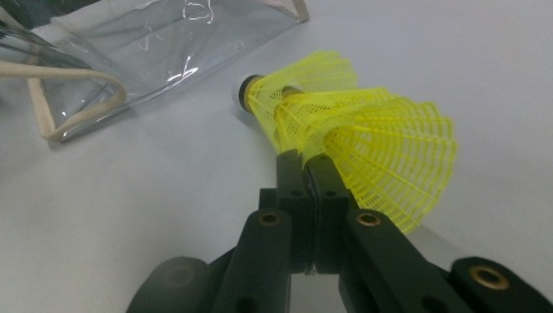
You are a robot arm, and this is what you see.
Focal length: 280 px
Q: distance from camera to the bag @ (162,44)? Measure in cm. Format: JSON
A: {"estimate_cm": 28.8}
Q: Please tell me the depth of the shuttlecocks @ (364,142) as seen from the camera. Measure in cm. Format: JSON
A: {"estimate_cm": 14.8}
Q: I want to know how far the spot at pixel (359,149) is from the camera. Measure in cm. Format: JSON
A: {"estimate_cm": 15.1}
